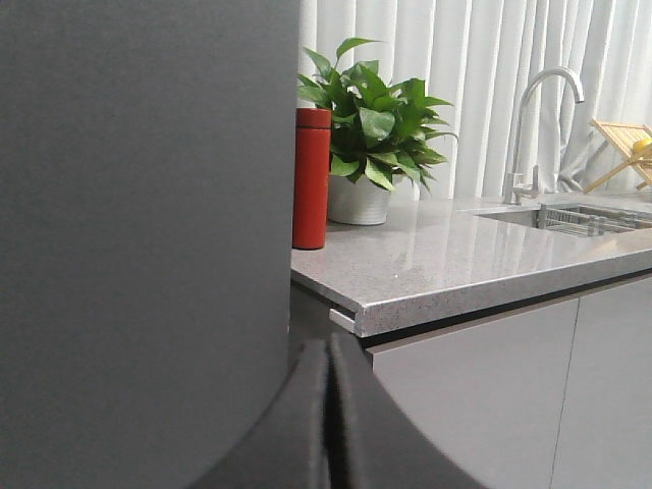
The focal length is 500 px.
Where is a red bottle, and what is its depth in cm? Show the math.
Pixel: (311, 162)
Opposite edges: (309, 249), (314, 109)
Size in the image = sqrt((314 - 309)^2 + (249 - 109)^2) = 140 px
Actual size ≈ 23.7 cm
Depth = focal length * actual size / size in the image = 500 * 23.7 / 140 = 84.6 cm
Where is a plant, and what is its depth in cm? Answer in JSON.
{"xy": [381, 134], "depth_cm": 98.6}
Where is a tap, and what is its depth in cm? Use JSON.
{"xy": [514, 188], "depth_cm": 163.3}
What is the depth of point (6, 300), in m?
0.344
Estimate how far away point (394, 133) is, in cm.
106.2
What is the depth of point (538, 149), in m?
1.903
